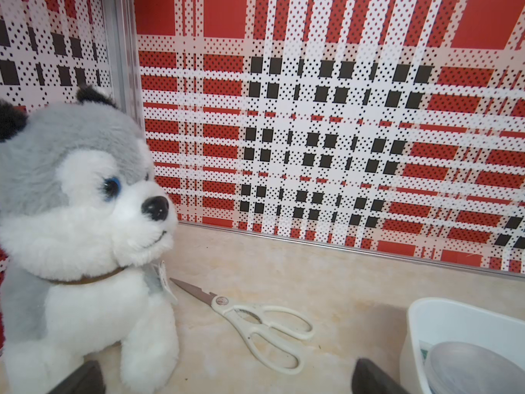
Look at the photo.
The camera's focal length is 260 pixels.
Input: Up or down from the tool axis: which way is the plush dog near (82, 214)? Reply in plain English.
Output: In the tool frame, pointing straight at the plush dog near (82, 214) requires the gripper to move up.
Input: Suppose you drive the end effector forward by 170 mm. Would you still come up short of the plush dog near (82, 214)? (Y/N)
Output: N
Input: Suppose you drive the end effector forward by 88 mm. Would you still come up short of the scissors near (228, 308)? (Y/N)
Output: Y
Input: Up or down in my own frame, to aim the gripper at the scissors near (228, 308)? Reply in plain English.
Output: For pointing at the scissors near (228, 308), the required vertical shift in the tool frame is down.
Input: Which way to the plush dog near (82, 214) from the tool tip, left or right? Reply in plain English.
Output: To grasp the plush dog near (82, 214), the jaws have to slide left.
